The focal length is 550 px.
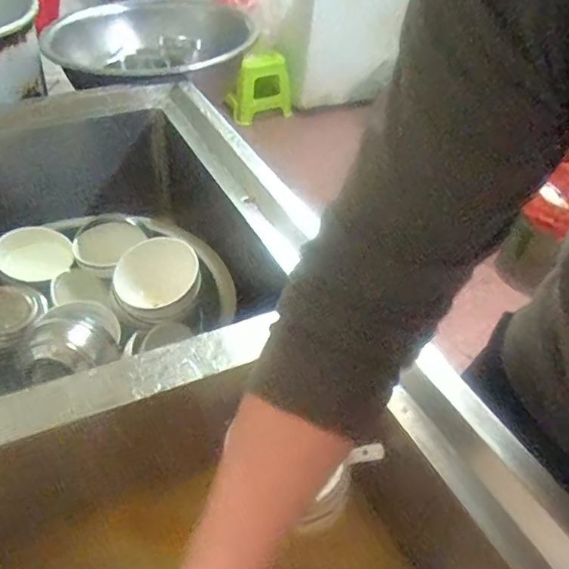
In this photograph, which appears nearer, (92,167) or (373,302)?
(373,302)

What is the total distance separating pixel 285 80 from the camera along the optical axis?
2531 mm

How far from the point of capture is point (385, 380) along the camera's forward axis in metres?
0.39

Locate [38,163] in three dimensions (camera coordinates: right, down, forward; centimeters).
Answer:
(-39.6, -19.5, 87.1)

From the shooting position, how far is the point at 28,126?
33.85 inches

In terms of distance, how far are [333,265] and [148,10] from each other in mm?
1080

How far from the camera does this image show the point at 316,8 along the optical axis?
262.6 centimetres

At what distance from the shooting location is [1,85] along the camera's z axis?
962mm

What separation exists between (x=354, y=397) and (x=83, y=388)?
251 millimetres

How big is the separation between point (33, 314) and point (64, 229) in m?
0.19

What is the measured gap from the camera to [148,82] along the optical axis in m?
0.96

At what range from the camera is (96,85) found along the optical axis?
952 mm

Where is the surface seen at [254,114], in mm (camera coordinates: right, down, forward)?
(-141, -771, 2558)

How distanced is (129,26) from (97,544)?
1.07 meters

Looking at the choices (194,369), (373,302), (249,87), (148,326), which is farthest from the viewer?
(249,87)

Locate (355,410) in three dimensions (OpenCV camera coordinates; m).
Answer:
(0.049, 0.088, 0.390)

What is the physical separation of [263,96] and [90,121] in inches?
69.84

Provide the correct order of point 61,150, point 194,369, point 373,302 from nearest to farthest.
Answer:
point 373,302 → point 194,369 → point 61,150

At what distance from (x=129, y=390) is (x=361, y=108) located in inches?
99.79

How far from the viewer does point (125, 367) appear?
0.51 metres

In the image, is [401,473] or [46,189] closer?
[401,473]

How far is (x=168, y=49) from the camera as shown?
1162 millimetres
